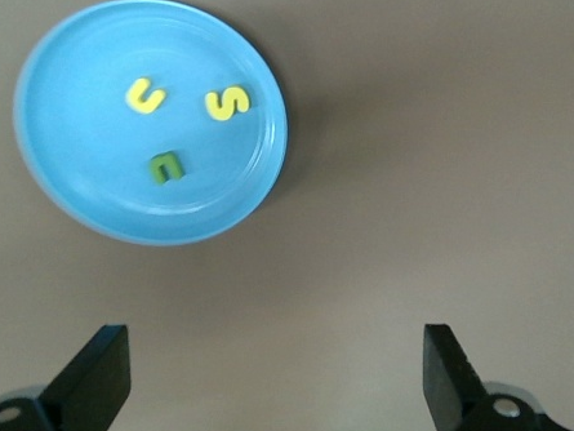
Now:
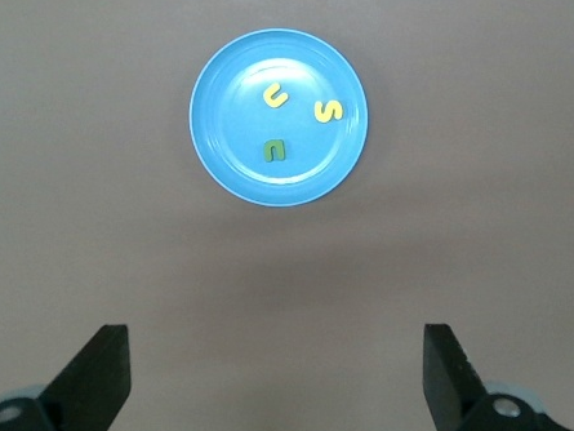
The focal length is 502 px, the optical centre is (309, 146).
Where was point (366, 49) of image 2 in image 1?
[266, 0]
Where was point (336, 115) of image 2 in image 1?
[240, 107]
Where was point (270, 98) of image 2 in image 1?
[138, 102]
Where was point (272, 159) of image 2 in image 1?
[166, 180]
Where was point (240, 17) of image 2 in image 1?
out of view
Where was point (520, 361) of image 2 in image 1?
[517, 337]
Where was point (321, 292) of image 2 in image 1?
[271, 315]
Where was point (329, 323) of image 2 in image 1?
[288, 344]
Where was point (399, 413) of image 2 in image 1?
[385, 410]
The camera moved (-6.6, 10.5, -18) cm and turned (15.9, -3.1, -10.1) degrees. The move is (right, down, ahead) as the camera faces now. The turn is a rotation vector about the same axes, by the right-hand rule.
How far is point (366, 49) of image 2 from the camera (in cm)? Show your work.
Same point in image 1: (266, 0)
Lens distortion: small
Corrected for the turn = (266, 0) rotated by (-15.9, 3.1, 10.1) degrees = (308, 140)
Parallax in y = 140 - 49 = 91 px
Pixels from centre = 140 - 146 = -6 px
Depth = (focal length · move down - pixels from centre · move ahead) / parallax = (502 · 10.5 - (-6) · (-18)) / 91 = (5271 - 108) / 91 = 5163 / 91 = 56.7 cm
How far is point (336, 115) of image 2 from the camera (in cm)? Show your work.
Same point in image 1: (240, 107)
Lens distortion: small
Corrected for the turn = (240, 107) rotated by (-15.9, 3.1, 10.1) degrees = (262, 238)
Parallax in y = 238 - 115 = 123 px
Pixels from centre = 238 - 146 = 92 px
Depth = (focal length · move down - pixels from centre · move ahead) / parallax = (502 · 10.5 - 92 · (-18)) / 123 = (5271 - (-1656)) / 123 = 6927 / 123 = 56.3 cm
